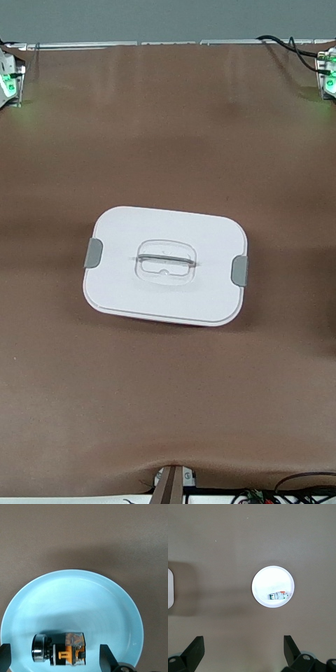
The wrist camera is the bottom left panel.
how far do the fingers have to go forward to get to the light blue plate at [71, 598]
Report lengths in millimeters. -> 39 mm
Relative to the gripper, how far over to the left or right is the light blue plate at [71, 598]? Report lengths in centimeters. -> right by 2 cm
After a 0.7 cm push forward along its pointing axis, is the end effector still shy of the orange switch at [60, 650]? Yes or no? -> yes
